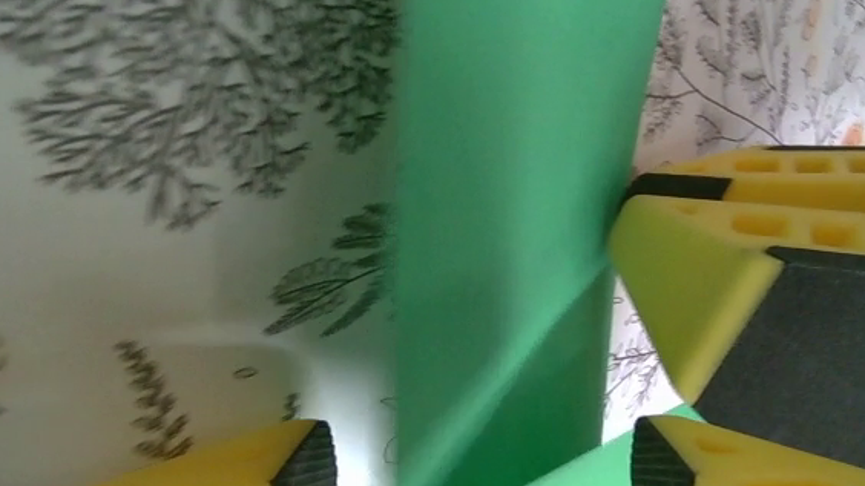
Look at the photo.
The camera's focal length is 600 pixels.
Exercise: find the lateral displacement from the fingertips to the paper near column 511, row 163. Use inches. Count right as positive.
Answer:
0.2
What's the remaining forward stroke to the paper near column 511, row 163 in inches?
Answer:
1.4
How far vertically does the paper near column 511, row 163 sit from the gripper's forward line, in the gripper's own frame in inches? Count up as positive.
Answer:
1.3
